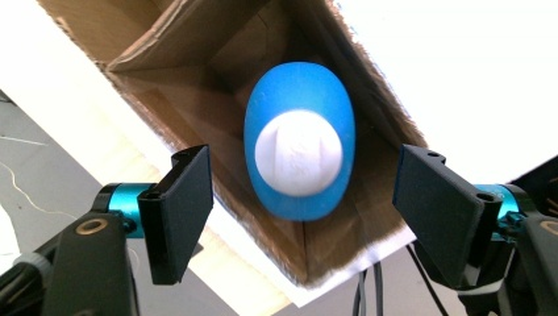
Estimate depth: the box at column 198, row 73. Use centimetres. Roughly 25.0 cm
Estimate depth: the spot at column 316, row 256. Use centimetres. Roughly 17.9 cm
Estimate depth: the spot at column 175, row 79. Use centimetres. Roughly 19.7 cm
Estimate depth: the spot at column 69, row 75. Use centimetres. Roughly 31.1 cm
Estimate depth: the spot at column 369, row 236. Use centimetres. Roughly 16.1 cm
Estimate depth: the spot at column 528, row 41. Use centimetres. Roughly 26.7 cm
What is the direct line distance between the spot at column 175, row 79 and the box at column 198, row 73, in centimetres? Roughly 5.7 cm
